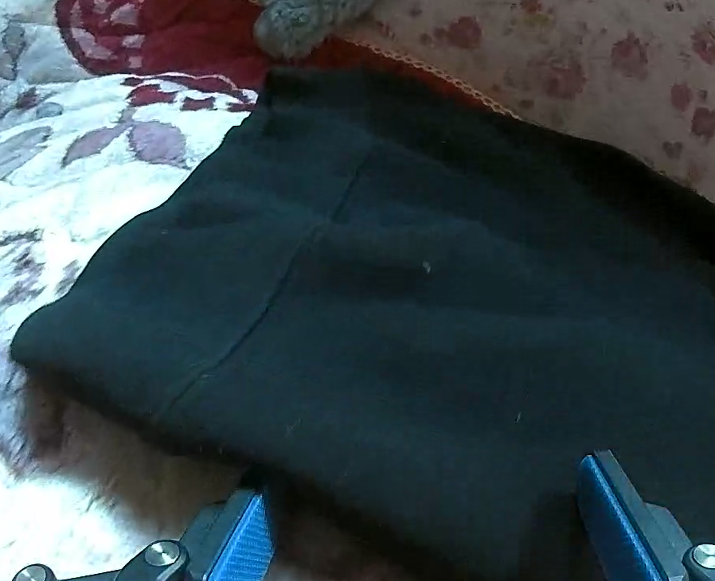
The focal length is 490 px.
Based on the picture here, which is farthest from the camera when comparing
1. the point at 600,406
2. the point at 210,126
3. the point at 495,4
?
the point at 495,4

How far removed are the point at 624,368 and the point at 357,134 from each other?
151 mm

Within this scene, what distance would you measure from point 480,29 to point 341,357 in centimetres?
27.9

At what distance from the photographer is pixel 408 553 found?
99 mm

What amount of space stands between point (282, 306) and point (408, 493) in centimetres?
6.1

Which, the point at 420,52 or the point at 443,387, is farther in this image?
the point at 420,52

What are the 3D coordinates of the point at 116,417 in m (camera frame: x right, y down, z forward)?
(-0.060, 0.029, 0.106)

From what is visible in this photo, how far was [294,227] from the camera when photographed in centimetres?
15.6

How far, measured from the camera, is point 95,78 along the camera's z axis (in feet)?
1.004

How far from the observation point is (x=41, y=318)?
11.8cm

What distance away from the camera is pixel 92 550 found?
3.88 inches

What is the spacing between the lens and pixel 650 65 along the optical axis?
0.853 feet

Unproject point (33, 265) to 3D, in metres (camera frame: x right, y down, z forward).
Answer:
(-0.125, -0.013, 0.158)

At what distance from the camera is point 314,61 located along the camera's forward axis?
320 millimetres

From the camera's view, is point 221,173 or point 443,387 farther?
point 221,173

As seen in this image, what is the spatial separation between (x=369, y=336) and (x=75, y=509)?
9.4cm

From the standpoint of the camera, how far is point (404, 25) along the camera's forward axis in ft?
1.044
